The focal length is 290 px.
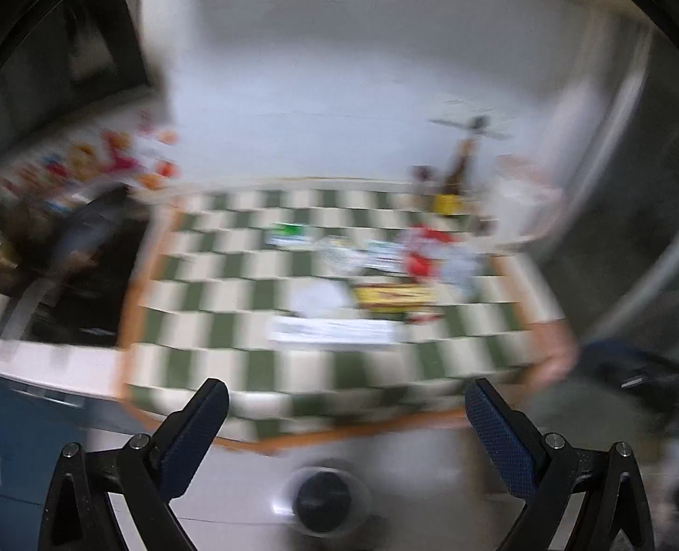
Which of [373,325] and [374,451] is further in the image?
[374,451]

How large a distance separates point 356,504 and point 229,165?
1122 millimetres

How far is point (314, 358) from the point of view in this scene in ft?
1.591

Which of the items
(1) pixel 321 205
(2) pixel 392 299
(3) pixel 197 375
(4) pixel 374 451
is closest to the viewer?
(3) pixel 197 375

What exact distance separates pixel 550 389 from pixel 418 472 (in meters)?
0.654

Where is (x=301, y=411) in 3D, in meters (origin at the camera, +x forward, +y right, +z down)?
(0.472, -0.070, 0.242)

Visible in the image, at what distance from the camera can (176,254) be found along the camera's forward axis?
2.005 ft

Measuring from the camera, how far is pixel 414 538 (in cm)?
78.0

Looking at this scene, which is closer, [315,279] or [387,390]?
[387,390]

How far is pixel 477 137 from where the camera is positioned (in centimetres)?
71.9

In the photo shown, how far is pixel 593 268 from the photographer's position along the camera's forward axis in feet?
1.906

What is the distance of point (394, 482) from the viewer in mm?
952

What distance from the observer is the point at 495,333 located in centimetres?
55.4

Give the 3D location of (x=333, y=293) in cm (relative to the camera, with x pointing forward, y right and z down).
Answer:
(57.7, -1.3, 3.6)

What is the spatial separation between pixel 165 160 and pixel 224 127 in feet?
0.654

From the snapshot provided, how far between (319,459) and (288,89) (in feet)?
4.145

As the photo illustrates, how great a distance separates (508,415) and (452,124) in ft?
2.672

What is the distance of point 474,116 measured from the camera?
0.665 meters

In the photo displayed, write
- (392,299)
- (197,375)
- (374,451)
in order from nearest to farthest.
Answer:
(197,375), (392,299), (374,451)

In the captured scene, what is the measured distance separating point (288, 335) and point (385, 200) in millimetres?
515

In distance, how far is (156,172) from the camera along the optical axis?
676mm

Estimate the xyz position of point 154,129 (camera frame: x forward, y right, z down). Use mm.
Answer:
(574, -486, -395)

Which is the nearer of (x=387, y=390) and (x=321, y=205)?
(x=387, y=390)
